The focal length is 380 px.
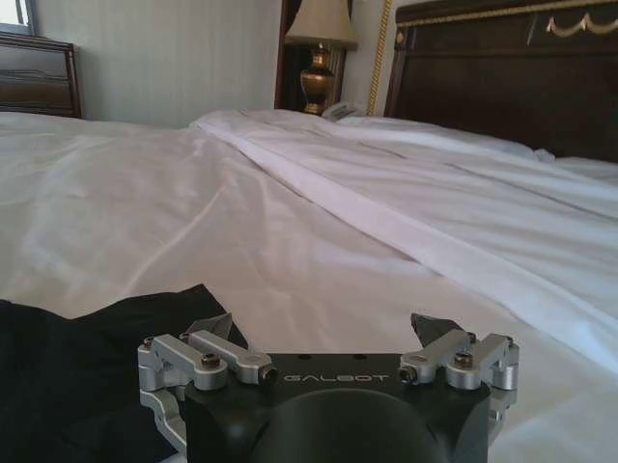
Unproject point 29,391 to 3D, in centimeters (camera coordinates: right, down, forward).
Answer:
(-15.7, 8.9, 21.4)

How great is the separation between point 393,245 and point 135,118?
314.7 centimetres

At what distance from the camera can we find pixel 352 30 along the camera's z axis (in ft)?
7.064

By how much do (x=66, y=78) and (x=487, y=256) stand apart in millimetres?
2856

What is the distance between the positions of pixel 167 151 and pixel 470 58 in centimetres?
130.8

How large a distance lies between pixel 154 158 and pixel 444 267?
60.7 centimetres

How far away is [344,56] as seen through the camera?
7.837 ft

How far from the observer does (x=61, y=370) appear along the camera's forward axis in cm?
22.7

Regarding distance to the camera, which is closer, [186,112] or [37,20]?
[37,20]

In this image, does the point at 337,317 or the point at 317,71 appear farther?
the point at 317,71

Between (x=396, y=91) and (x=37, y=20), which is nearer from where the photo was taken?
(x=396, y=91)

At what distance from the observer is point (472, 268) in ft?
1.297

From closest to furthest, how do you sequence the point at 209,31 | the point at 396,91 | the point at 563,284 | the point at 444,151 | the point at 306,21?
the point at 563,284
the point at 444,151
the point at 396,91
the point at 306,21
the point at 209,31

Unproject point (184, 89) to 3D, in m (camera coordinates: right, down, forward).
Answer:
(-1.004, -1.229, 3.160)

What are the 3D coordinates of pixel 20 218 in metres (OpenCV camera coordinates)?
(-0.350, -0.021, 0.462)

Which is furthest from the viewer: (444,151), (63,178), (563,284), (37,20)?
(37,20)

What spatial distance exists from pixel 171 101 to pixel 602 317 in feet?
11.076

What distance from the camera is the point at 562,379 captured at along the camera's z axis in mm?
278

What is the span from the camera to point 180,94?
316.2 cm

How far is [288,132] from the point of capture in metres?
0.885

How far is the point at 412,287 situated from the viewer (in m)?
0.402

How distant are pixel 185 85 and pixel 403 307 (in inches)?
128.93

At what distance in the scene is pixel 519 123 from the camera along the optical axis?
1377 millimetres
